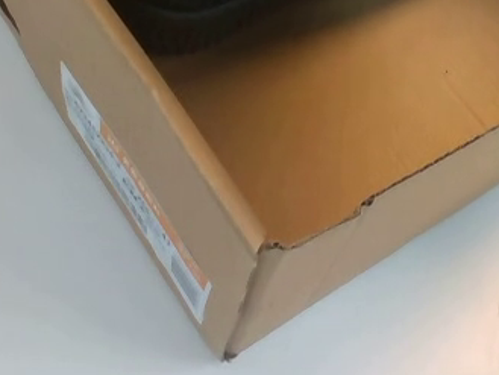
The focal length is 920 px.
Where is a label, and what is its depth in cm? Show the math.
Pixel: (185, 274)
Opposite edges: (60, 79), (205, 305)
Apparent size = √((205 - 60)² + (305 - 79)²) = 269 px
True size ≈ 11.2 cm
Distance = focal length · true size / apparent size = 920 · 11.2 / 269 = 38.3 cm
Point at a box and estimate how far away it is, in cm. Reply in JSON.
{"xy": [273, 160], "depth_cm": 42.3}
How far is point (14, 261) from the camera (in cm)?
38.7
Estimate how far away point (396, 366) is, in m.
0.385
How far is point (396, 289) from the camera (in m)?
0.402
